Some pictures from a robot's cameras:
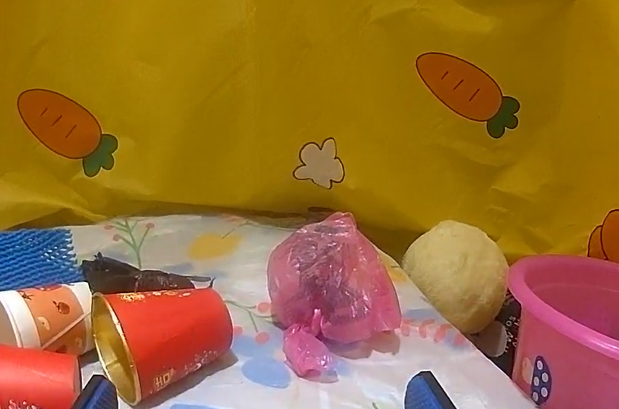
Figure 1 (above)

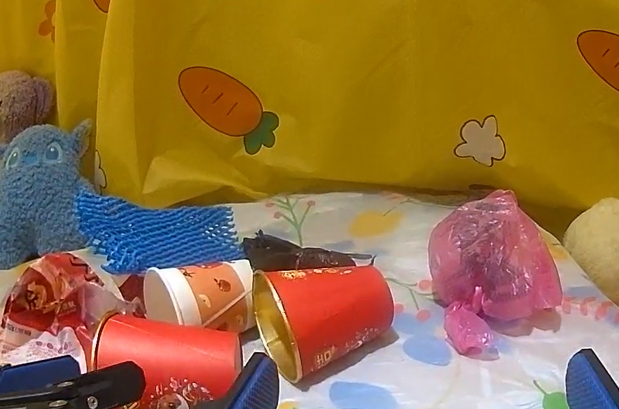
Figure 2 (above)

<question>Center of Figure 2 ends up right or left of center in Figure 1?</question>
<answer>Left.</answer>
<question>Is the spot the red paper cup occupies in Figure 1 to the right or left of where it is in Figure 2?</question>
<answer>Left.</answer>
